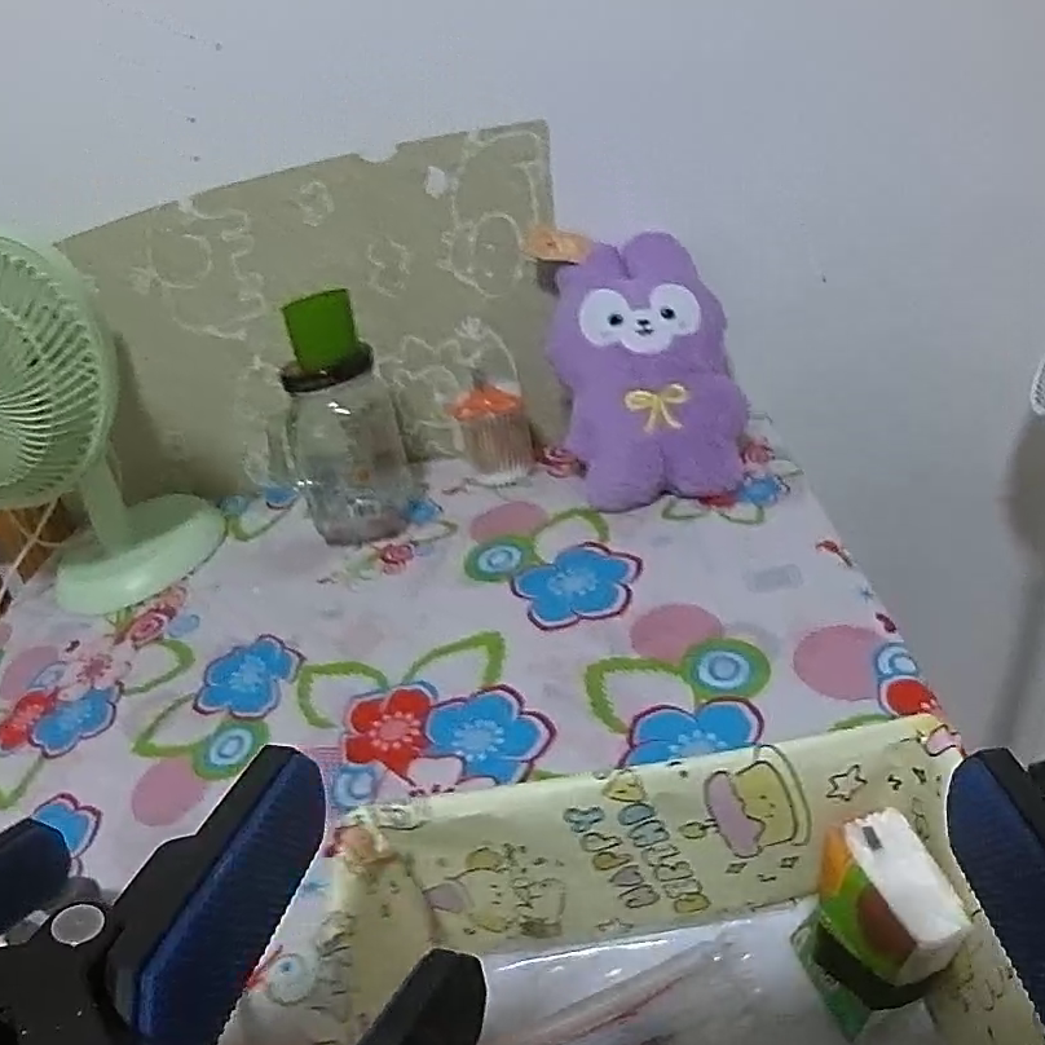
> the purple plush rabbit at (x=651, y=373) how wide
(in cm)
I'd say 12.7 cm.
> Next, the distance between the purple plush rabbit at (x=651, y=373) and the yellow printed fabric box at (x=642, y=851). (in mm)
About 390 mm, straight-line.
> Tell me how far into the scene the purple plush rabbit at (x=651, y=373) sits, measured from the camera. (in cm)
About 56.9 cm.
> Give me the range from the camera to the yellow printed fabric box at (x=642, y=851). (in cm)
It's 24.7 cm away.
